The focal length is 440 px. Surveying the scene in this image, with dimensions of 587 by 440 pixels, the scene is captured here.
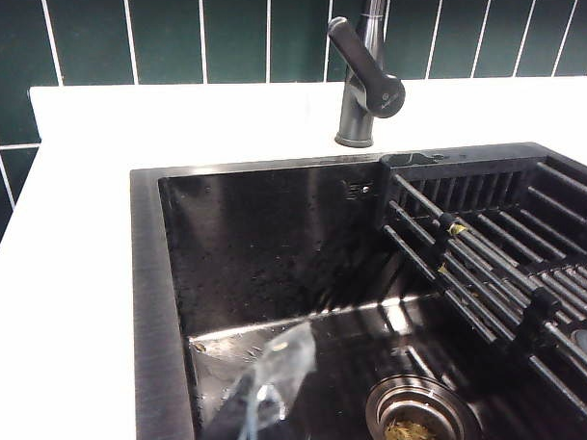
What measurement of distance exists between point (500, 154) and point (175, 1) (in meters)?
0.41

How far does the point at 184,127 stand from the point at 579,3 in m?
0.60

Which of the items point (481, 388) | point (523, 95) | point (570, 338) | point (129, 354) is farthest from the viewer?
point (523, 95)

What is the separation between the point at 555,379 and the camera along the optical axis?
0.30 m

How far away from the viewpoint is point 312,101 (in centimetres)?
56.4

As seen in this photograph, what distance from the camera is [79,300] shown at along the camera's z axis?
25.7cm

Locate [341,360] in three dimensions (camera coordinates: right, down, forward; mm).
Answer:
(55, 161, 502)

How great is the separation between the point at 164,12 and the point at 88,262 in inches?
12.33

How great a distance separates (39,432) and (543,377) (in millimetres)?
305

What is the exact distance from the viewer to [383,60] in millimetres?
488

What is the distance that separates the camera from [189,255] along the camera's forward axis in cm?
45.9

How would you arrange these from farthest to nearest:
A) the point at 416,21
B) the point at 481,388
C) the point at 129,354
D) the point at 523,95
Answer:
the point at 523,95 → the point at 416,21 → the point at 481,388 → the point at 129,354

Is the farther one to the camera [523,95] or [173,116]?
[523,95]

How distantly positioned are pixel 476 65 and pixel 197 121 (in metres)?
0.41

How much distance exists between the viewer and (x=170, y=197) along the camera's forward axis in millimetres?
416

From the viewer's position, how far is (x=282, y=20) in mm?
517

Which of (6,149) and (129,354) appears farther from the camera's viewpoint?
(6,149)

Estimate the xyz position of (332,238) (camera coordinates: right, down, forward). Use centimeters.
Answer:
(4.5, 2.1, 50.7)

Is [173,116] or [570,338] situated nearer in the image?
[570,338]

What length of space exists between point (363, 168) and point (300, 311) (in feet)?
0.64

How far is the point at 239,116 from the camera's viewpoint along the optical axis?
54.4 cm

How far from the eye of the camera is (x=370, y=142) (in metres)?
0.53

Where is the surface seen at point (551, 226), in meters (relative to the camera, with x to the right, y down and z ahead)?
(0.302, 0.008, 0.511)
